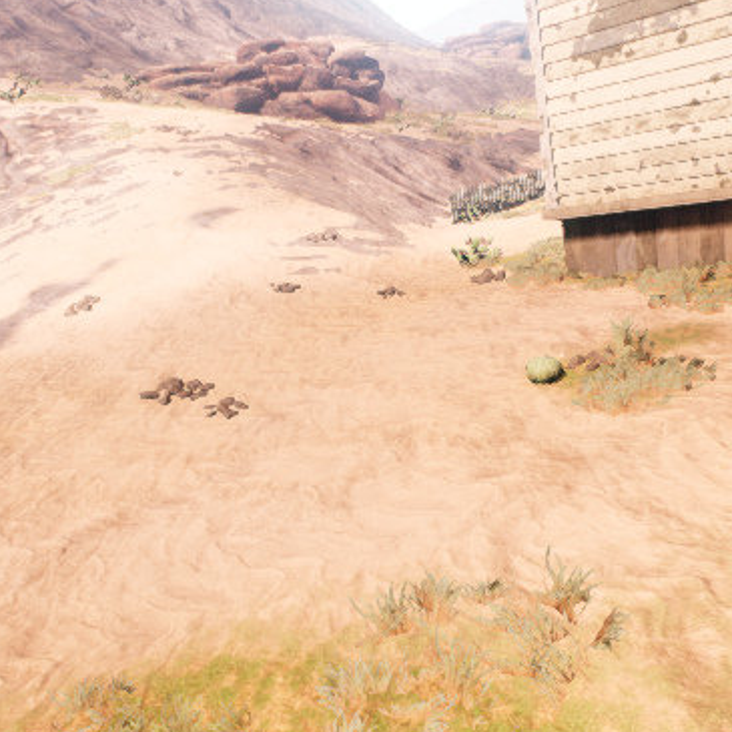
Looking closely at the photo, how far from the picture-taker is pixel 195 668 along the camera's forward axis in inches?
119

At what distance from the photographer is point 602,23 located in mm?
8085

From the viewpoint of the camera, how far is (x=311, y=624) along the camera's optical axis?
3112mm

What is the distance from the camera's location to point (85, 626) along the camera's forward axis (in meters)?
3.50

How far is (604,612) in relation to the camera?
2.69 m

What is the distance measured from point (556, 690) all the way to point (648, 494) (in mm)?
1606

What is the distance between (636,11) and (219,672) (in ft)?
27.9

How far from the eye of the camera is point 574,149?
28.9 feet

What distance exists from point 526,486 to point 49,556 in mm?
3181

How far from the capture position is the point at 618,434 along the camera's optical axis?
14.3 feet

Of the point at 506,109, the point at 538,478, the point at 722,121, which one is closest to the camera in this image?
the point at 538,478

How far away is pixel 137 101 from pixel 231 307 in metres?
19.7

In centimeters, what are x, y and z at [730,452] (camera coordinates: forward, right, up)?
(377, 228, -54)

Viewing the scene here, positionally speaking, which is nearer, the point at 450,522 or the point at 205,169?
the point at 450,522

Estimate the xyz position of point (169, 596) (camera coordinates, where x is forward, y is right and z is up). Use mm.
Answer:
(3662, -1087, -1310)

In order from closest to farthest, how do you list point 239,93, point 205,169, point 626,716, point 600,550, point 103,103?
point 626,716 → point 600,550 → point 205,169 → point 103,103 → point 239,93

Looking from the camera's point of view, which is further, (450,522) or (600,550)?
(450,522)

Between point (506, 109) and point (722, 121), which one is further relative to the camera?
point (506, 109)

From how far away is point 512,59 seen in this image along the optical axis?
63.6 meters

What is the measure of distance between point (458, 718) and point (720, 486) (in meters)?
2.12

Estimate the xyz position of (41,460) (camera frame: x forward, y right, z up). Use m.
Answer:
(6.28, -3.00, -0.91)

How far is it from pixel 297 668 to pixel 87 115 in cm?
2519

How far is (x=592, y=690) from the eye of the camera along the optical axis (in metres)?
2.33
